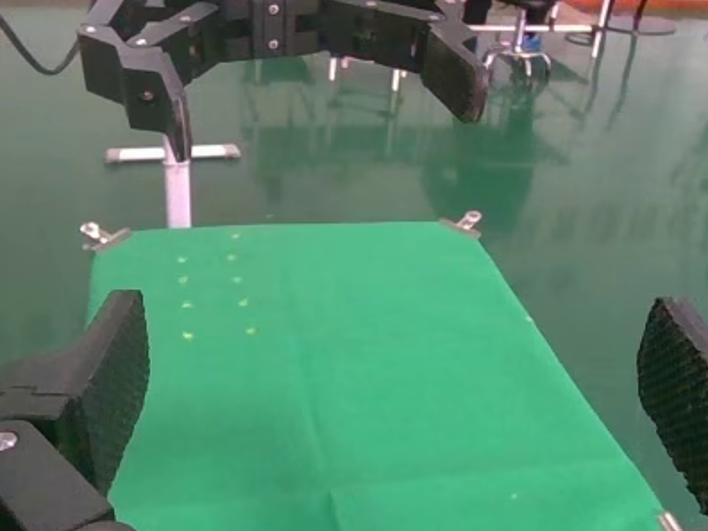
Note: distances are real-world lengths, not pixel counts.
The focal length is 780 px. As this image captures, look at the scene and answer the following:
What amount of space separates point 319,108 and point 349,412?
2933 mm

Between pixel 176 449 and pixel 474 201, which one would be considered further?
pixel 474 201

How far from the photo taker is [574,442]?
0.861 m

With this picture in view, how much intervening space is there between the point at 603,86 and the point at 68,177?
263.0 centimetres

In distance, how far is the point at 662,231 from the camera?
2.749 m

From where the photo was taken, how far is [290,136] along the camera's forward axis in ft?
11.158

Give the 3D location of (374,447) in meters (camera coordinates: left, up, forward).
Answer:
(-0.022, -0.201, 0.857)

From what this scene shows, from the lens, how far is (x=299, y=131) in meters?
3.450

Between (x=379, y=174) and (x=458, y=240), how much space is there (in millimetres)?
1886

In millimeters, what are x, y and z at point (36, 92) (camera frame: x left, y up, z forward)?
(1409, 770, 3451)

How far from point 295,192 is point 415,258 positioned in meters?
1.825

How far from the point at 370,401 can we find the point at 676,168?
2647 mm

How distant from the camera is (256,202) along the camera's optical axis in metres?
2.901

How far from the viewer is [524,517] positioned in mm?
771

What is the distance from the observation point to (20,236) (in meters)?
2.396

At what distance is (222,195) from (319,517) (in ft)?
7.499

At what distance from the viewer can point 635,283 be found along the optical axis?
2.474 m

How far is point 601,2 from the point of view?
459.9cm

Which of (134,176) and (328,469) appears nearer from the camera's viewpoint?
(328,469)

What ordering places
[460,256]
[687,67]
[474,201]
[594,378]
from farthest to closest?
[687,67] > [474,201] > [594,378] > [460,256]

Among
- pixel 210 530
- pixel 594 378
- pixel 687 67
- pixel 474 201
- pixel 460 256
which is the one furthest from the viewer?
pixel 687 67

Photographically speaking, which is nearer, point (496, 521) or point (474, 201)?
point (496, 521)

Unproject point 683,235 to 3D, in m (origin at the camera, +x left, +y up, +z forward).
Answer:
(-1.149, 0.106, 2.719)
